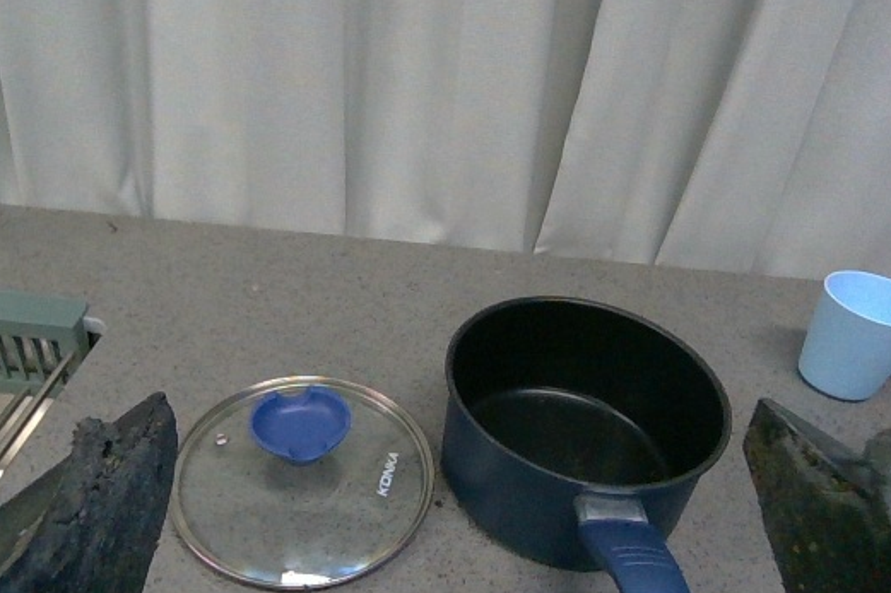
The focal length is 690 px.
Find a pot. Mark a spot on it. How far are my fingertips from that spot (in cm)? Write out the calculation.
Where the fingertips would meet: pixel (461, 418), depth ≈ 10.2 cm
Pot: pixel (589, 421), depth ≈ 50.2 cm
Ahead = object depth − fingertip depth = 50.2 − 10.2 = 40.0 cm
Right of the fingertips ≈ 13.4 cm
Down from the fingertips ≈ 7.5 cm
Distance = √(ahead² + right² + down²) = √(40.0² + 13.4² + 7.5²) = 42.8 cm
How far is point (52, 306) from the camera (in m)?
0.59
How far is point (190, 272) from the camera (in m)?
0.65
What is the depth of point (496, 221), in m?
0.70
